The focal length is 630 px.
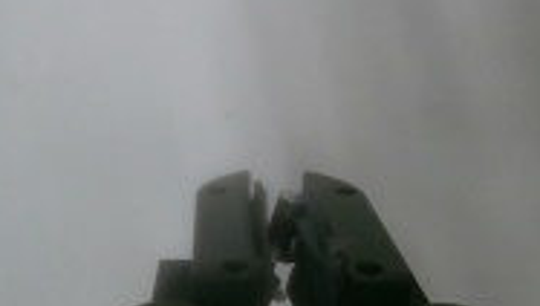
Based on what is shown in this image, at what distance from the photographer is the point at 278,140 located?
0.527ft

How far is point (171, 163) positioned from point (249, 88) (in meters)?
0.027

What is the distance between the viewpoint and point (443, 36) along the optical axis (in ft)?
0.547

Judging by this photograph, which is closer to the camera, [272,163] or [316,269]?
[316,269]

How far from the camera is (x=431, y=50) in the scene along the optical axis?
0.545 feet

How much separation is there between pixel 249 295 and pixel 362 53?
9.7cm

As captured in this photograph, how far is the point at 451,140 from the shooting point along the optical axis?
6.48 inches

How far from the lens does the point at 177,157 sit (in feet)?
0.518

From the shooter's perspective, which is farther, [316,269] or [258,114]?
[258,114]

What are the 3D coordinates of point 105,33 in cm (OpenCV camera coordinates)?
(-4.2, -3.0, 15.9)

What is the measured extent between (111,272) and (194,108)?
47 mm

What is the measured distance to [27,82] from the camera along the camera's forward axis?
0.156m

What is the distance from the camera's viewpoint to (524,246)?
0.537ft

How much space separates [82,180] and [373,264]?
95 mm

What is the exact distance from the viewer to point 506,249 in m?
0.163

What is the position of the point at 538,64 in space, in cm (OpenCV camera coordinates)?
(6.8, -2.2, 16.8)

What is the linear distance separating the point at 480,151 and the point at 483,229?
0.020m

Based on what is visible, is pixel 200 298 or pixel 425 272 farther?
pixel 425 272

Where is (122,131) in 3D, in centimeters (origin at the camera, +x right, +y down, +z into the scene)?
(-3.7, -0.5, 15.7)

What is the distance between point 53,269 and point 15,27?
0.062 m

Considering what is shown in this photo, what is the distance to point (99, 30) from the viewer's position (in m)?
0.159
